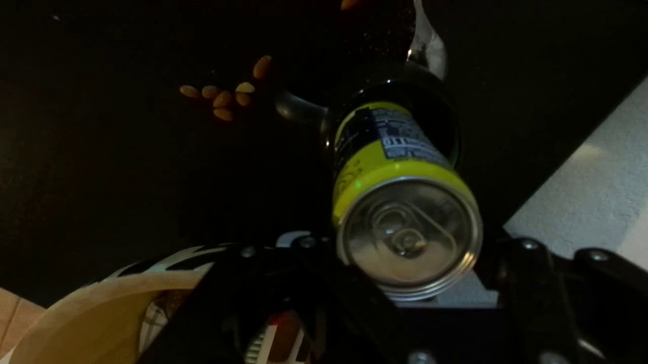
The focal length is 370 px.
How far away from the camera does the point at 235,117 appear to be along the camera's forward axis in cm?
34.2

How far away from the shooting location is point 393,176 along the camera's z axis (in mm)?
136

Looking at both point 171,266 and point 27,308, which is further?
point 27,308

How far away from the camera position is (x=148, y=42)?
31.9 cm

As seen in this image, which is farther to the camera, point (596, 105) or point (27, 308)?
point (27, 308)

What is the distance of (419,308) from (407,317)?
14 mm

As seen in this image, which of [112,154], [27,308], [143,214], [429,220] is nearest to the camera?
[429,220]

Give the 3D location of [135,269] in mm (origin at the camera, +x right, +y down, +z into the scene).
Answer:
(-124, 56, 240)

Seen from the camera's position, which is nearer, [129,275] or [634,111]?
[129,275]

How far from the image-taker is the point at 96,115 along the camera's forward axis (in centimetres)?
34.8

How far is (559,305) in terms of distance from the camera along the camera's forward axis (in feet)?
0.287

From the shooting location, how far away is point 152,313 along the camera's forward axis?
0.352 metres

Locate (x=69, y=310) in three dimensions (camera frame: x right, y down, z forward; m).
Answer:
(-0.167, 0.083, 0.241)

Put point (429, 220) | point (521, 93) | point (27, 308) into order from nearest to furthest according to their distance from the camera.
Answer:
1. point (429, 220)
2. point (521, 93)
3. point (27, 308)

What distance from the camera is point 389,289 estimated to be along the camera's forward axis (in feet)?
0.478

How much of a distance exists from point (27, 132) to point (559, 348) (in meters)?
0.446

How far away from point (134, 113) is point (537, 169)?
0.380 metres

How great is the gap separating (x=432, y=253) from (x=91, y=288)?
213 millimetres

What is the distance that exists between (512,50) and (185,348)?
330 mm

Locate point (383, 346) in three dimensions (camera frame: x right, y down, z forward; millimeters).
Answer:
(11, 31, 72)

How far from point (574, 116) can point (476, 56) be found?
105mm

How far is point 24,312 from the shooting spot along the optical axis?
441 mm

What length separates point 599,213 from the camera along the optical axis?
0.292 m
